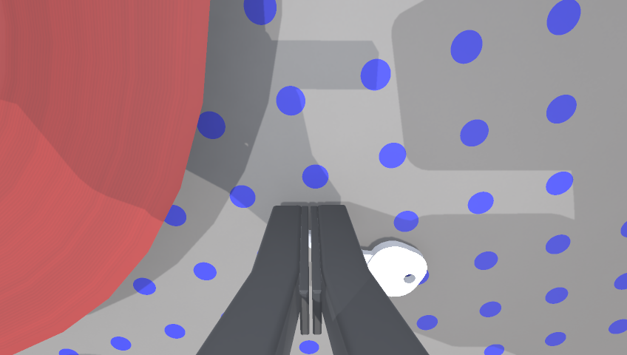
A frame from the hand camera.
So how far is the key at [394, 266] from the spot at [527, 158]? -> 52mm
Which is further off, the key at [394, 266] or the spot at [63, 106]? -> The key at [394, 266]
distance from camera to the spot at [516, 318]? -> 118mm
